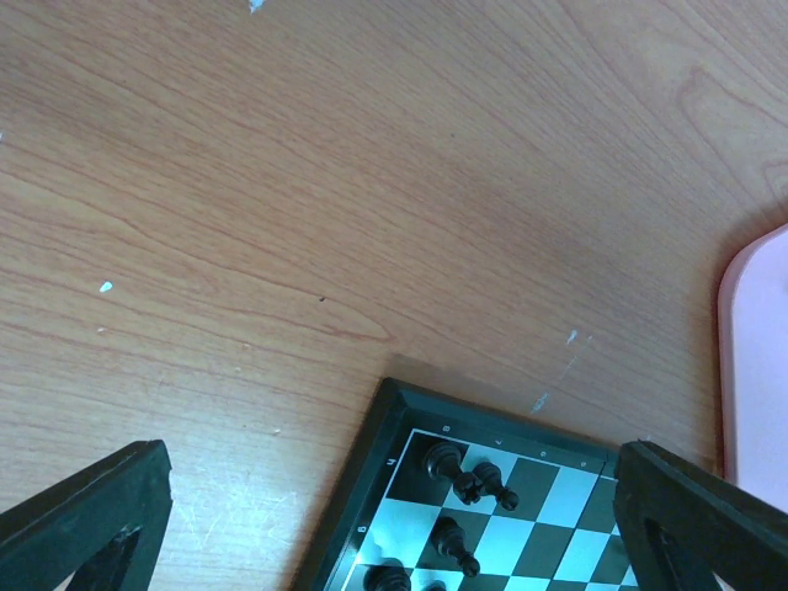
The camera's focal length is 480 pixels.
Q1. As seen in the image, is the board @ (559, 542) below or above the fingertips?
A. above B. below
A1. B.

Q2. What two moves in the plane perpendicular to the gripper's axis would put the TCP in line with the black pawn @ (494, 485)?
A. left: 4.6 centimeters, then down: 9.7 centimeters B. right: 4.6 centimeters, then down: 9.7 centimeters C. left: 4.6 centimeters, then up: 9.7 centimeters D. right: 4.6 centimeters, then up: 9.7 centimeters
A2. B.

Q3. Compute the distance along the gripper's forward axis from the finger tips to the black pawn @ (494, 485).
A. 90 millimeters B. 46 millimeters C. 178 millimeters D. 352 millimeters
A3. A.

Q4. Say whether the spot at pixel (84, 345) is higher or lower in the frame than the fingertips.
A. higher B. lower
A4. A.

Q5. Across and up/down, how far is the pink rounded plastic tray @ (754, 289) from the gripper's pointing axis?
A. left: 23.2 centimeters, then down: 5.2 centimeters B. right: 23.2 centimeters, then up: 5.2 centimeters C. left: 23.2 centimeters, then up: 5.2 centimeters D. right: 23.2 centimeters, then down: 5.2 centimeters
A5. D.

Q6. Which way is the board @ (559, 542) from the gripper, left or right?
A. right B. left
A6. A.

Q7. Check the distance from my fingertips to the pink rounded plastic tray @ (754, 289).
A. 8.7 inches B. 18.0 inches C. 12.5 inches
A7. C.

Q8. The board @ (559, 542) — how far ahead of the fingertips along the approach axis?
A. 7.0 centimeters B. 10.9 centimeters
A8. B.

